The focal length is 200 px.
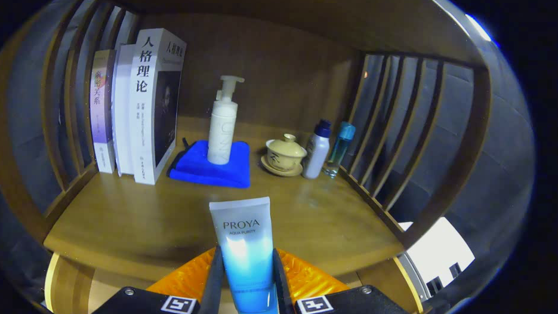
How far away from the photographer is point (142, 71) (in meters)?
0.176

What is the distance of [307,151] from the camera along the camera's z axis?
0.395 m

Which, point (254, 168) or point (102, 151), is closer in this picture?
point (102, 151)

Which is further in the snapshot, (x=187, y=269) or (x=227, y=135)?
(x=227, y=135)

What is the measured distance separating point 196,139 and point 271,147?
176mm

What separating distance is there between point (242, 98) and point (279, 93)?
0.265 feet

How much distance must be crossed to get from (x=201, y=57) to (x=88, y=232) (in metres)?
0.397

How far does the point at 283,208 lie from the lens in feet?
0.951

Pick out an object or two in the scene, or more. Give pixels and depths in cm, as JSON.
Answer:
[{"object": "little saucer", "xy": [280, 171], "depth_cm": 36.9}, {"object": "brown wooden bench", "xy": [146, 225], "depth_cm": 18.2}, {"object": "folded blue cloth", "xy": [212, 169], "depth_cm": 30.5}, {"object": "dark cap", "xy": [323, 128], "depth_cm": 36.3}, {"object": "blue cap", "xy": [347, 131], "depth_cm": 39.6}, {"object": "tall white pump bottle", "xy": [222, 125], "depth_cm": 30.6}]

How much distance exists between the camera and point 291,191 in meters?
0.341

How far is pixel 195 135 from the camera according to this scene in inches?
15.92

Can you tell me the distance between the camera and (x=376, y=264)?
218 mm

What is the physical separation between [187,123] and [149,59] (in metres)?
0.226

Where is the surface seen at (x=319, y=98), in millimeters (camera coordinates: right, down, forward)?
(100, -158, 443)

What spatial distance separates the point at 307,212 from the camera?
0.966ft

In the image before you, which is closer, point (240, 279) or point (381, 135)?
point (240, 279)

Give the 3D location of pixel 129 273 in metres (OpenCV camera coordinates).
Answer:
(-0.143, 0.134, 0.117)

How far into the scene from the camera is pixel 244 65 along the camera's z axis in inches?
14.20
